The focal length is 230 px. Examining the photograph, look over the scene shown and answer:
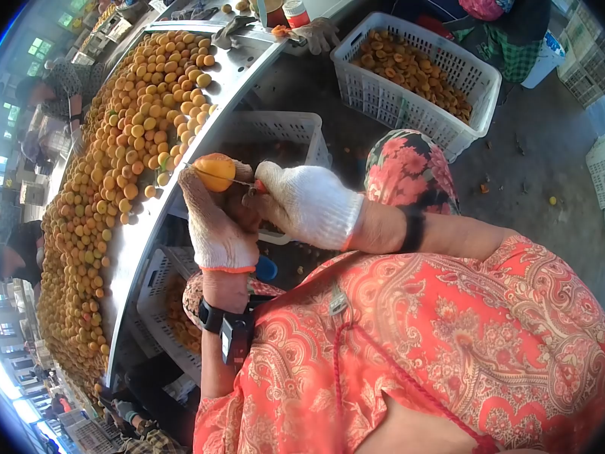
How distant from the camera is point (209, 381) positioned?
0.241 meters

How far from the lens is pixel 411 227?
0.232 meters

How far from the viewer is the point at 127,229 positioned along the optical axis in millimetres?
564

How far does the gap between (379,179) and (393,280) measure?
0.677 feet

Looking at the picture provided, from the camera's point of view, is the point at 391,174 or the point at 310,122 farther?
the point at 310,122

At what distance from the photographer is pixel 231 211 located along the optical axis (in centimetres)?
25.0

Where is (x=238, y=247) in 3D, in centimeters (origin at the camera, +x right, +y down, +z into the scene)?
(-6.8, 2.2, 24.0)

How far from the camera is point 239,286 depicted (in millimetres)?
256

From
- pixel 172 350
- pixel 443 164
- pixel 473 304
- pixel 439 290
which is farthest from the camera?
pixel 172 350

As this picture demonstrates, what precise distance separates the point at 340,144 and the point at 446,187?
22.50 inches

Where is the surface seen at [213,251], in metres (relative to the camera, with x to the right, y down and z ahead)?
(-0.091, 0.025, 0.223)

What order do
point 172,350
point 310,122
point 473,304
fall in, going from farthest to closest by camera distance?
point 172,350
point 310,122
point 473,304

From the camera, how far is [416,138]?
306 mm

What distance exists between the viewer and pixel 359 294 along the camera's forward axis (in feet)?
0.672

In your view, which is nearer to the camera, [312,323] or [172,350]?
[312,323]

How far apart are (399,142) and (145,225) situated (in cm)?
63.5

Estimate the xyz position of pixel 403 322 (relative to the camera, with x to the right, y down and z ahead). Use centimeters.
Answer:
(7.9, 7.6, 15.9)

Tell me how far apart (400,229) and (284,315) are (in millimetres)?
150

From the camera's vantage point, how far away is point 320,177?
9.34 inches

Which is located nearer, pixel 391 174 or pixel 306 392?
pixel 306 392

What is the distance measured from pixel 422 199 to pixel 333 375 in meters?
0.270

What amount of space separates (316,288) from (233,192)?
14.6cm

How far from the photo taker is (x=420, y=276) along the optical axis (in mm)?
182
